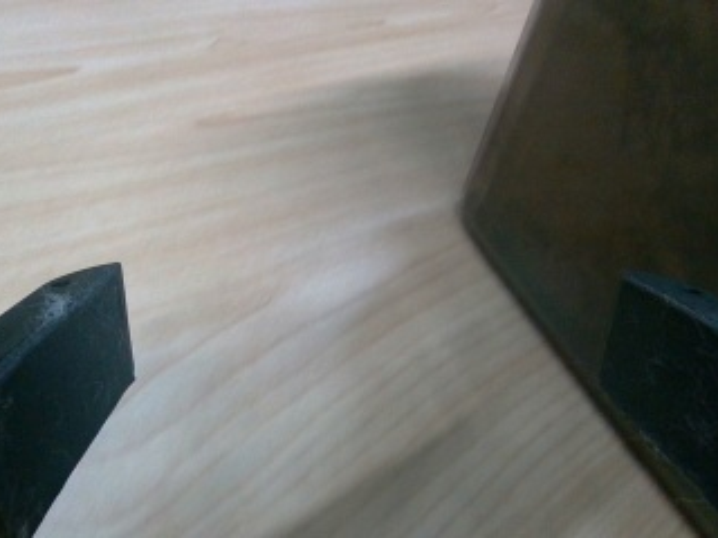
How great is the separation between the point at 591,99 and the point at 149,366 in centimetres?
14.0

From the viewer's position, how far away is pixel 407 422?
140 millimetres

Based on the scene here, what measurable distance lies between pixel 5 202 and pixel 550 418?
19.0 cm

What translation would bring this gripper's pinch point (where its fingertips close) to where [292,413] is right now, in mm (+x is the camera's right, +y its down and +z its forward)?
(-19, 33, 20)

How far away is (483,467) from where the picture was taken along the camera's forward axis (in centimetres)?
13.7

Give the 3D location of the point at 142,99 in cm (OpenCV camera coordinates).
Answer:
(-9.3, -7.3, 20.1)

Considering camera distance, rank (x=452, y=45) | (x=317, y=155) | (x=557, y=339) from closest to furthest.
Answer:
(x=557, y=339) < (x=317, y=155) < (x=452, y=45)

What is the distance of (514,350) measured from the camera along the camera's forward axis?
164 millimetres

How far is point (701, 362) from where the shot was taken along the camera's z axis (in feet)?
0.25

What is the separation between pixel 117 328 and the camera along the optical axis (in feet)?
0.28

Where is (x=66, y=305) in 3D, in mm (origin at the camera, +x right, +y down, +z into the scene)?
(-45, 6, 70)

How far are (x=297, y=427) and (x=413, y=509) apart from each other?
0.04 m

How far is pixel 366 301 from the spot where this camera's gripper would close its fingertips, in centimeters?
4.9

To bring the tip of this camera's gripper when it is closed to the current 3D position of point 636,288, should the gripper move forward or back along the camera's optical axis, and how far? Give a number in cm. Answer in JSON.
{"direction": "back", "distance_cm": 2.9}

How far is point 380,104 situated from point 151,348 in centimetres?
15.9

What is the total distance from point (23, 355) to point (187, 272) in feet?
0.31

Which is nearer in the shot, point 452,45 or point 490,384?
point 490,384

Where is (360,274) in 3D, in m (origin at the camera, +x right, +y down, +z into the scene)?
(0.000, 0.002, 0.169)

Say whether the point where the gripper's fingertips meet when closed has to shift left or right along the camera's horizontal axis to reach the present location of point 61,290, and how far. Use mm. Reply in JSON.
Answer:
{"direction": "left", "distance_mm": 48}

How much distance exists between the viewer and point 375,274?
0.559ft

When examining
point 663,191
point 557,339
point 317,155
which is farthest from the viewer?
point 317,155

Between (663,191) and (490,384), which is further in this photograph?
(490,384)

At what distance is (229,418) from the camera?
12.9 cm

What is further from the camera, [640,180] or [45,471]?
[640,180]

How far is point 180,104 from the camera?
0.20 meters

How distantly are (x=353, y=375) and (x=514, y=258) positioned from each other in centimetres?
7.3

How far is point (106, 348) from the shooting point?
3.19 inches
